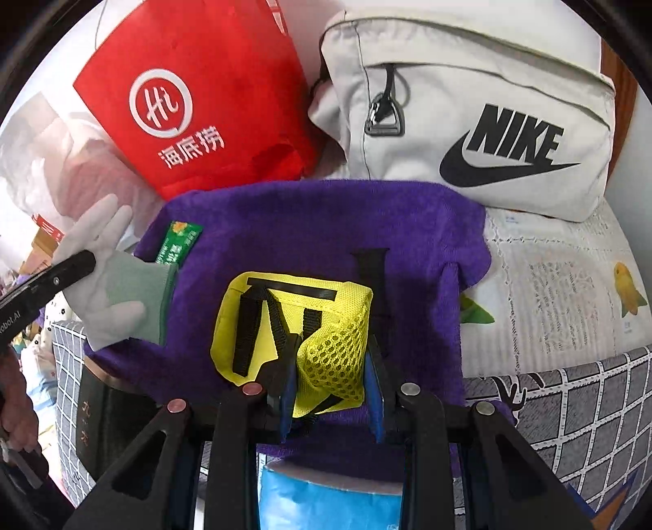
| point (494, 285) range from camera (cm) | 16 |
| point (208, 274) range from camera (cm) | 23 |
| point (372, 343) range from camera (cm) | 11 |
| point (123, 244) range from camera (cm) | 28 |
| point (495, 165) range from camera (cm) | 15 |
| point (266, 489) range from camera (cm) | 9 |
